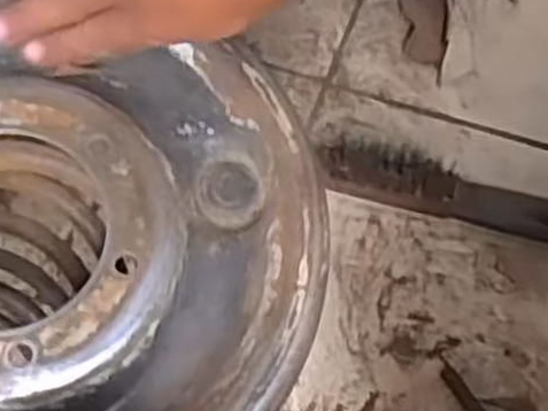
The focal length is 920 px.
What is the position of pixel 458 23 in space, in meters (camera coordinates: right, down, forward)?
(0.150, -0.148, 0.774)

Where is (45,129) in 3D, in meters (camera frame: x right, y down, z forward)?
(-0.101, -0.034, 0.402)

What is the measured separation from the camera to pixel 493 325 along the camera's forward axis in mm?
666

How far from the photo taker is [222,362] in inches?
15.03

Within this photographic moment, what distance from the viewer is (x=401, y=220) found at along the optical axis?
0.703 m

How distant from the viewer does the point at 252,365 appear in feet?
1.177

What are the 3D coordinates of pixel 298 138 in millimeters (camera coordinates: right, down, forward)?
(10, -29, 400)

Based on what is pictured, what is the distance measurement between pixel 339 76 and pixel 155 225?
0.405 metres

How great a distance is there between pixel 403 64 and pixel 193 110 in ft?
1.231

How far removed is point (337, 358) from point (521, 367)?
0.128m

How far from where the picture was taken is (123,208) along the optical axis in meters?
0.390

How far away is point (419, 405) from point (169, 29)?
0.368m

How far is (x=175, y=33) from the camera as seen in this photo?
1.237 ft

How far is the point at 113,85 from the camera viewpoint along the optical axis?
1.411 ft

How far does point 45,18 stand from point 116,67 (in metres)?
0.038

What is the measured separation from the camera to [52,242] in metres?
0.497

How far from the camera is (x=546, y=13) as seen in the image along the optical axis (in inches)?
30.98

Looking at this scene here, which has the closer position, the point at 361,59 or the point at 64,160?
the point at 64,160

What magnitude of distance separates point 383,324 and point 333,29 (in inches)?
10.29
